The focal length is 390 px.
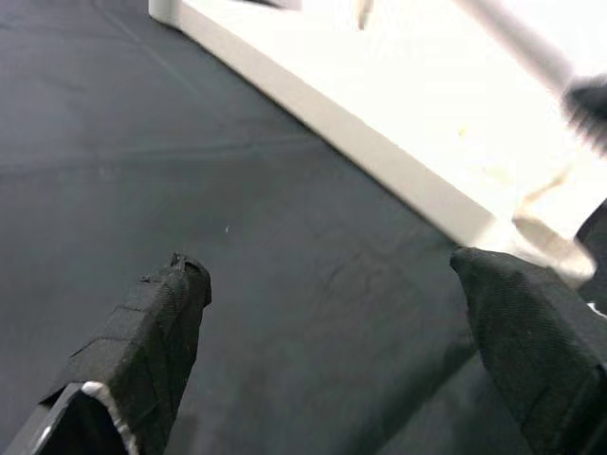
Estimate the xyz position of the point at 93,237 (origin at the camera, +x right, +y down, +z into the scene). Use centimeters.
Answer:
(-9.9, 0.6, 17.6)

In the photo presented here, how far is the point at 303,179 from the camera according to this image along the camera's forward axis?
28.7 cm

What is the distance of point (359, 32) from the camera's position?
0.713m

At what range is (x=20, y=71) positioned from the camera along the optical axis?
0.263 meters

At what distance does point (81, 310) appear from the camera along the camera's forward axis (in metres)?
0.147

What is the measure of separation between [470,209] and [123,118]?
0.820 feet

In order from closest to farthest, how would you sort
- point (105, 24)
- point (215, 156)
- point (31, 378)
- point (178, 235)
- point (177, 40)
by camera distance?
point (31, 378), point (178, 235), point (215, 156), point (105, 24), point (177, 40)

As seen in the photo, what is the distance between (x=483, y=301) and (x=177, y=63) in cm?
37.8

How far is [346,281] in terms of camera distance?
213 mm

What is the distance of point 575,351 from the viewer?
0.203 ft

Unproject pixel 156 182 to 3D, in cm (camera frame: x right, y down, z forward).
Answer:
(-8.9, -2.5, 22.2)

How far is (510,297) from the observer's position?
3.12 inches

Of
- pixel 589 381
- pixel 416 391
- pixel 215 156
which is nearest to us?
pixel 589 381

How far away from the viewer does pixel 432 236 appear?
0.285 m

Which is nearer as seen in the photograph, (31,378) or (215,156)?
(31,378)

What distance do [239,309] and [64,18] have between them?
36.4 cm

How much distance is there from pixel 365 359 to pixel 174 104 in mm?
245

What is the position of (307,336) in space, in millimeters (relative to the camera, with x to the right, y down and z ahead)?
(-1, 50, 175)

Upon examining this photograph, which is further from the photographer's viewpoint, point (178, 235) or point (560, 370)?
point (178, 235)

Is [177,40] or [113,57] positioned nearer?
[113,57]

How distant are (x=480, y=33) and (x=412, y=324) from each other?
564 mm

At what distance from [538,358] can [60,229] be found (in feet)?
0.611

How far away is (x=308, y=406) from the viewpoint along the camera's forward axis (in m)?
0.148
